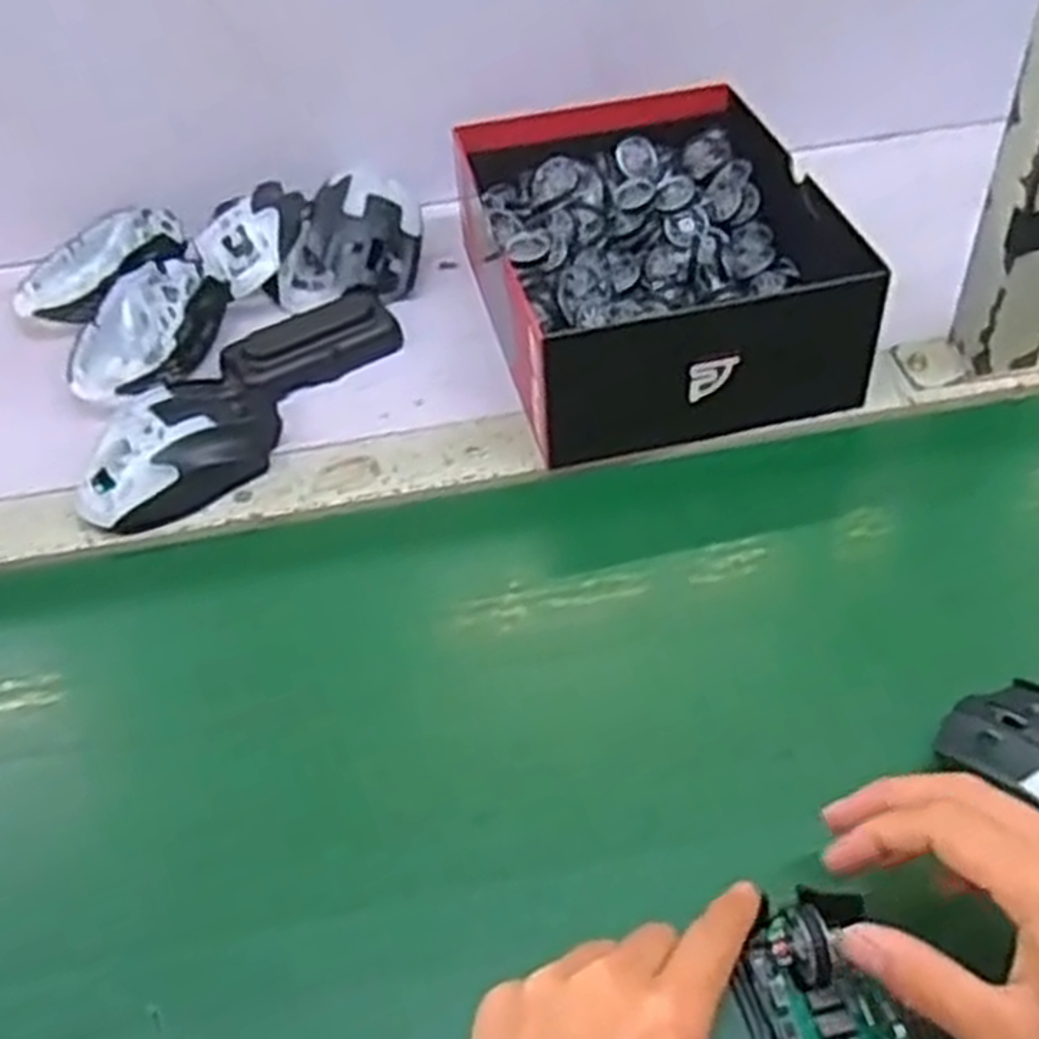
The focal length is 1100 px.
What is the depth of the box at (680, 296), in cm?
65.8
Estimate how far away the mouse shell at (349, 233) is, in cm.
73.0
